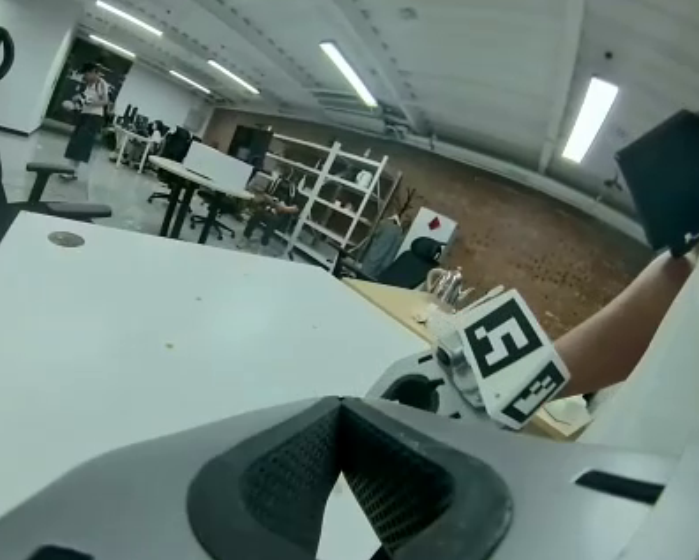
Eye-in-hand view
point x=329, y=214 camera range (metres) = 4.4
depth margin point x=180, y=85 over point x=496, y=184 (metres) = 0.7
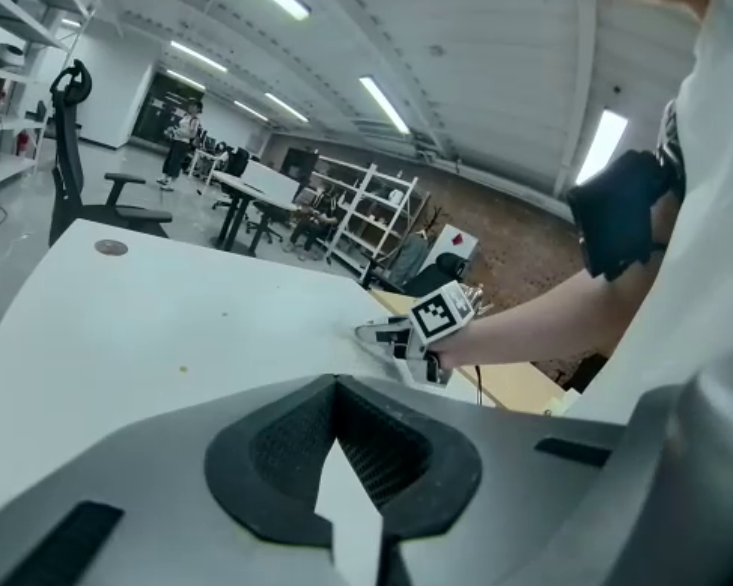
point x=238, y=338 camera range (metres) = 0.3
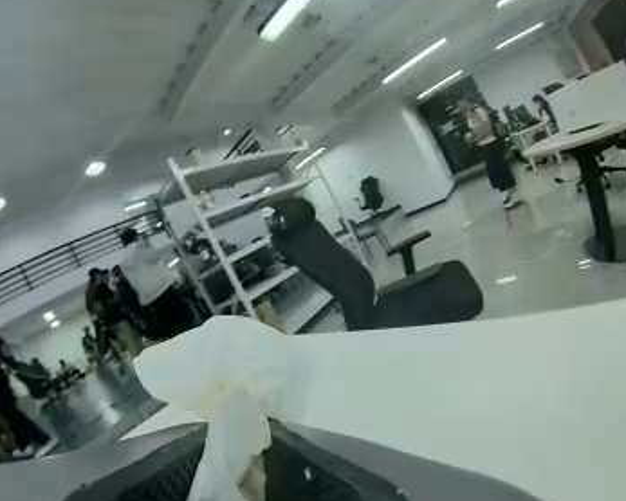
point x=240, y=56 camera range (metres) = 2.7
